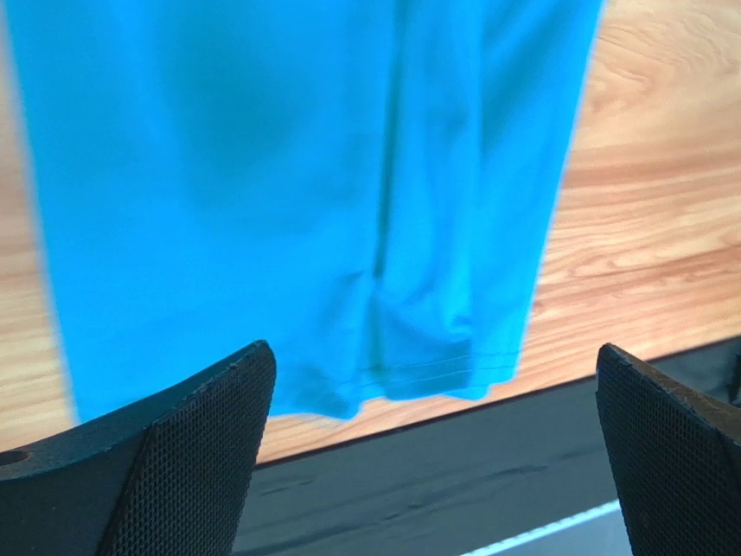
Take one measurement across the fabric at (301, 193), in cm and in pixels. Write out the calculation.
Actual span ≈ 20.6 cm
Edges: (35, 193), (555, 193)
Apparent span = 555 − 35 = 520 px
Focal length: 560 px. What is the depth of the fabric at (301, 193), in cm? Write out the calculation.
Distance = focal length × actual span ÷ apparent span = 560 × 20.6 ÷ 520 = 22.2 cm
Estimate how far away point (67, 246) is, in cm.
20.5
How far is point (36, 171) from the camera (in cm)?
19.1
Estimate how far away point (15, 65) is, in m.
0.175
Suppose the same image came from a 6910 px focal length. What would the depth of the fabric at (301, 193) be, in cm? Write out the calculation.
Distance = focal length × actual span ÷ apparent span = 6910 × 20.6 ÷ 520 = 273.7 cm
